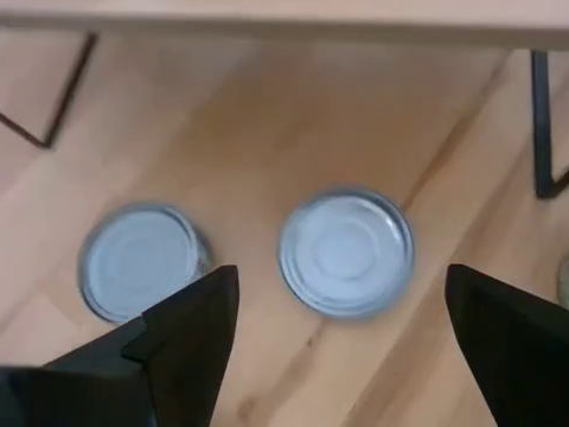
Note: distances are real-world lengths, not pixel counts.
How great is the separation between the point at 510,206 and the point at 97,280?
0.297 meters

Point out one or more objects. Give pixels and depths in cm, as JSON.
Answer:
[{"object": "blue-topped tin", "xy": [346, 252], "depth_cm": 24.9}]

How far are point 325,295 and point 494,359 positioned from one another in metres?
0.165

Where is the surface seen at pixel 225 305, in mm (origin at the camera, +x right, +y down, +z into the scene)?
(-14, 22, 93)

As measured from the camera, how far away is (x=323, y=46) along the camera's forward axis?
0.347 meters

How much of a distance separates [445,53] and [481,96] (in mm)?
52

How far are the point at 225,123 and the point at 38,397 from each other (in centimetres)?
31.2

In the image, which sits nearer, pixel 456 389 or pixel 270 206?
pixel 456 389

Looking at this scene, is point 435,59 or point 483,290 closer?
point 483,290

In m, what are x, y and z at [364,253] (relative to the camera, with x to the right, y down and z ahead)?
(0.052, 0.026, 0.247)

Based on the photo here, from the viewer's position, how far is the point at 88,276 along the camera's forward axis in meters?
0.269

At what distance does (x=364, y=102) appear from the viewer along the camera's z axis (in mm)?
321

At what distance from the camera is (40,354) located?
0.292 metres

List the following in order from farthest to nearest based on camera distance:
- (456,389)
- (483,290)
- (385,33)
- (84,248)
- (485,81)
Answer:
(485,81) > (84,248) > (456,389) > (385,33) > (483,290)

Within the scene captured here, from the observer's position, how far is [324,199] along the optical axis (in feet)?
0.856

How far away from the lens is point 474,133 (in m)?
0.296

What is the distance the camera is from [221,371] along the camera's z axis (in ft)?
0.303

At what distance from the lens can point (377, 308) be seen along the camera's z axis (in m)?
0.237
